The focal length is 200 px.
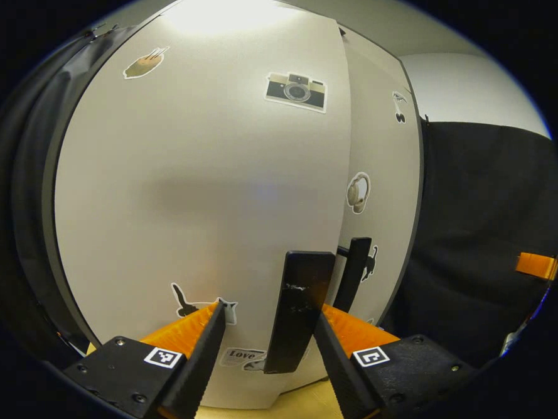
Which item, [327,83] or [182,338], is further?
[327,83]

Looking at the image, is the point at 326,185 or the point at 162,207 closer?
the point at 162,207

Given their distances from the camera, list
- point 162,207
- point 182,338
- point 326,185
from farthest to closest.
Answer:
point 326,185 → point 162,207 → point 182,338

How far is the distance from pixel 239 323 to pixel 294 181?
5.08 inches

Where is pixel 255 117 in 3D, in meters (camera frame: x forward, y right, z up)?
(0.117, -0.014, 0.067)

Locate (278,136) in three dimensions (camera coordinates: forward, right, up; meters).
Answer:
(0.123, 0.000, 0.054)

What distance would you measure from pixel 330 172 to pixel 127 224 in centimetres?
14.3

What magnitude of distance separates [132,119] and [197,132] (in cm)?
4.9

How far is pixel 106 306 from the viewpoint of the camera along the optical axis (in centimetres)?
9.8

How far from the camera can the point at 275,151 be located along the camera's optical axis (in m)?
0.12

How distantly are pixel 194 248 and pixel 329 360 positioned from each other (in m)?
0.11

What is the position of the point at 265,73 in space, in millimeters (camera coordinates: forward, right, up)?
(113, -8, 112)

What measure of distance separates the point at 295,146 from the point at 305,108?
1.34 inches

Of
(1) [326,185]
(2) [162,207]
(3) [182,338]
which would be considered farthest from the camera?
(1) [326,185]

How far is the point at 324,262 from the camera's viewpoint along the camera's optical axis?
4.67 inches

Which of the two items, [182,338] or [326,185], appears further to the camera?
[326,185]

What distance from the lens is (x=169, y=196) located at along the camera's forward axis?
108 mm

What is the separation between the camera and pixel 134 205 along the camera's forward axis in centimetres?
10.2

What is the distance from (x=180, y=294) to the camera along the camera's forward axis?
4.64 inches

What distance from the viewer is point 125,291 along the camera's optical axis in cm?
10.4

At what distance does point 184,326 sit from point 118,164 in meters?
0.12

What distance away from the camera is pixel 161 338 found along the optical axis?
7.1cm

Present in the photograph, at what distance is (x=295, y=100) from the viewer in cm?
12.3
